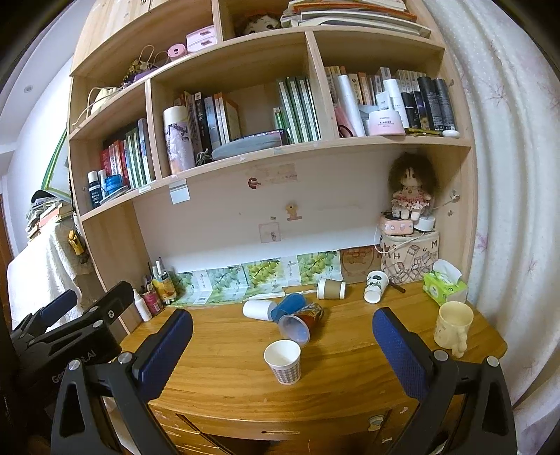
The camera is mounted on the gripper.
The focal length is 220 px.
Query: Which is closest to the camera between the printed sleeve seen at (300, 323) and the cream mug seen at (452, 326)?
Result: The cream mug is nearer.
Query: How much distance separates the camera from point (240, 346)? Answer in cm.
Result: It's about 52cm away.
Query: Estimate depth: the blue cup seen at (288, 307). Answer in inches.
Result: Looks like 22in.
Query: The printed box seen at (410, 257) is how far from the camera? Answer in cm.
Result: Depth: 60cm.
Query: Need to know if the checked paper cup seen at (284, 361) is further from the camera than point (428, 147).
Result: no
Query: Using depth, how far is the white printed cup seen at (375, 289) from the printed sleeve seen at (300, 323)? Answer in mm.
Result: Around 245mm, point to point.
